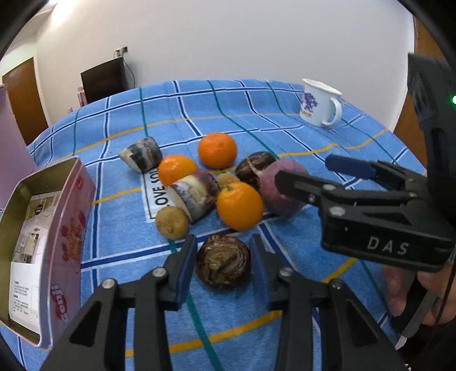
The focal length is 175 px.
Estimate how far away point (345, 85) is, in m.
0.84
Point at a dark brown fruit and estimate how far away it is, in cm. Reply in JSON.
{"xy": [224, 261], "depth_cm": 10.5}
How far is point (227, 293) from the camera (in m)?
0.11
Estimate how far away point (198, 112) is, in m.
0.32
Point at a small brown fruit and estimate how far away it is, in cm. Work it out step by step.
Pixel: (171, 222)
Opposite edges: (157, 231), (188, 215)
Apparent size = √((188 − 157)² + (231 − 215)²) = 35 px
Actual size ≈ 2.8 cm
Depth = focal length × actual size ÷ apparent size = 175 × 2.8 ÷ 35 = 14.0 cm
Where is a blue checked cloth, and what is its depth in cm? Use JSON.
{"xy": [285, 137], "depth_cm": 27.1}
